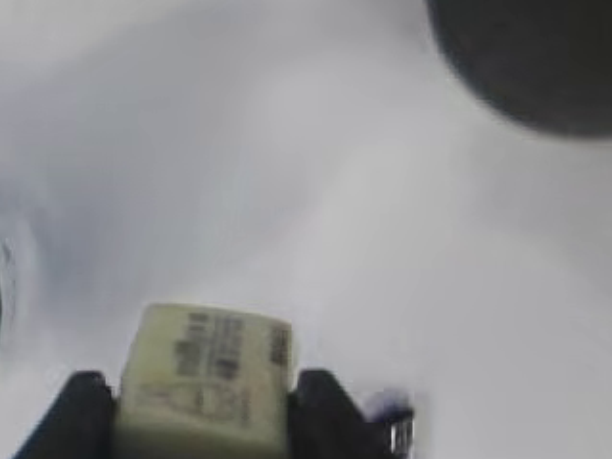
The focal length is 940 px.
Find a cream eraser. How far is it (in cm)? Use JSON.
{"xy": [206, 410], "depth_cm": 10.7}
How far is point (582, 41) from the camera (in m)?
0.15
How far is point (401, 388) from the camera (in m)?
0.23
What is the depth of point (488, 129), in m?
0.23
